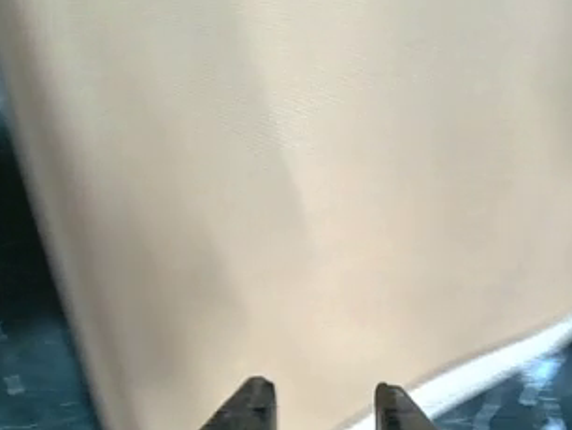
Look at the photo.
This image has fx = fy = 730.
Seen from the camera, of the spot at (228, 408) and the spot at (314, 376) the further one is the spot at (314, 376).
Seen from the camera, of the spot at (238, 242) and the spot at (531, 294) the further one is the spot at (531, 294).
Seen from the camera, of the spot at (245, 30) and the spot at (395, 200) the further one is the spot at (395, 200).
As the crow flies, the spot at (393, 58) to the spot at (245, 30) is 42 mm.
